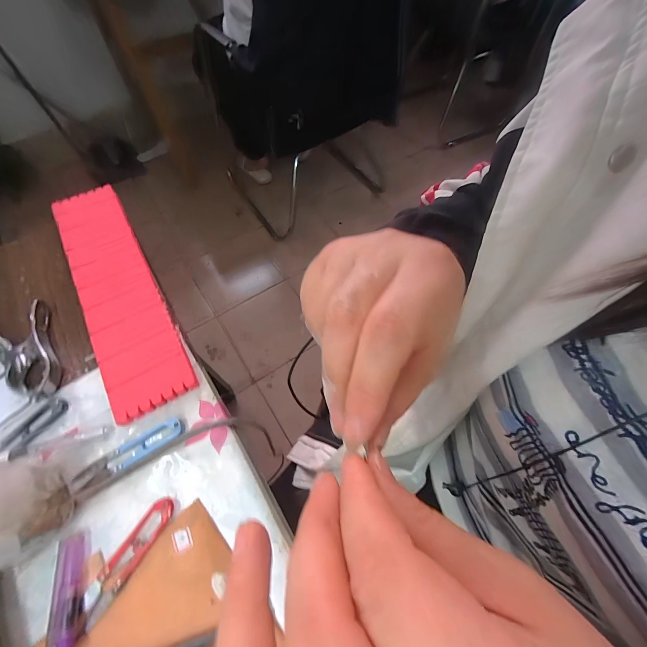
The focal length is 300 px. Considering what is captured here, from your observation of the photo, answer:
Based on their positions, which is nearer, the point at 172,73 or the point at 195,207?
the point at 172,73

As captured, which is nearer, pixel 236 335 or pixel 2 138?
pixel 236 335

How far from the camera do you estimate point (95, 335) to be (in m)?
0.322

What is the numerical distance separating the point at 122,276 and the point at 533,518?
1.512 feet

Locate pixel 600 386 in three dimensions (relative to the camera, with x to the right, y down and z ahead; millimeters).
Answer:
(160, 36, 172)

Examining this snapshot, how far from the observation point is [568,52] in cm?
16.3

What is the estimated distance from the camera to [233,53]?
0.725 meters

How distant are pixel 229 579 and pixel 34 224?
1.838 metres

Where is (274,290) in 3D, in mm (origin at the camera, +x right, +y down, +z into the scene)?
(-192, -131, 1185)

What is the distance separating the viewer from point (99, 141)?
1.290m

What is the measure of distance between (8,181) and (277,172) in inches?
45.36

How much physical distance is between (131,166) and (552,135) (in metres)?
1.769

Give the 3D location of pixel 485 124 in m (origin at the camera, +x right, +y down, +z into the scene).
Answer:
(0.832, -1.018, 1.532)

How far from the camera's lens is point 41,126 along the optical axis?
117.7 centimetres

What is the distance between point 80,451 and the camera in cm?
28.1

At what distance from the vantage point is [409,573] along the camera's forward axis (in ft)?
0.223

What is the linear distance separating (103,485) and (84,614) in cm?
8.8

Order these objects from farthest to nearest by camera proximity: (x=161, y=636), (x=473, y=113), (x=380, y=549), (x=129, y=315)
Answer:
(x=473, y=113) > (x=129, y=315) > (x=161, y=636) > (x=380, y=549)

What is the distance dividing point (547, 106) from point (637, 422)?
0.600 feet

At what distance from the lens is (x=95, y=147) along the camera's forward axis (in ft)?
4.263

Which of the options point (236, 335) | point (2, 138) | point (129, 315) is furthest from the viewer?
point (2, 138)

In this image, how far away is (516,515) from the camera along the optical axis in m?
0.232
